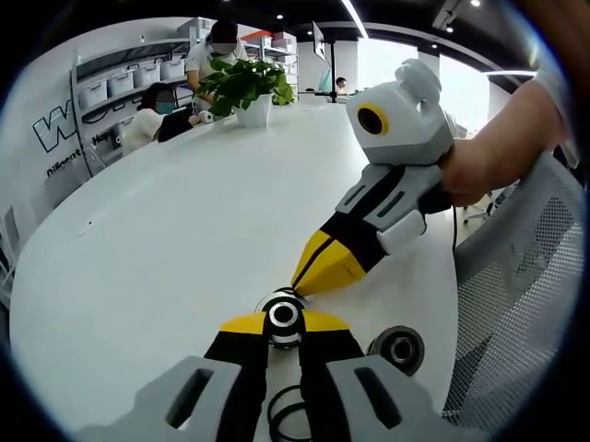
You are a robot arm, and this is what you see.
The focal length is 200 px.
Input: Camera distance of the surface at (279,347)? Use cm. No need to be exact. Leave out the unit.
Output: 12
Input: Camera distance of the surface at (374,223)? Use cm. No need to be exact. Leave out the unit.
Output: 12
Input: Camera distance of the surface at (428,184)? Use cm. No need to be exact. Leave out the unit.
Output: 10
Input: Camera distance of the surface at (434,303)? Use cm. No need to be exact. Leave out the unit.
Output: 14
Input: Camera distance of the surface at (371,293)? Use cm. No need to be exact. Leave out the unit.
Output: 15
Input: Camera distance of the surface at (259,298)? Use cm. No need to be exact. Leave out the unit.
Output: 15
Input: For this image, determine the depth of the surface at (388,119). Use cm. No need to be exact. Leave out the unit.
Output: 11
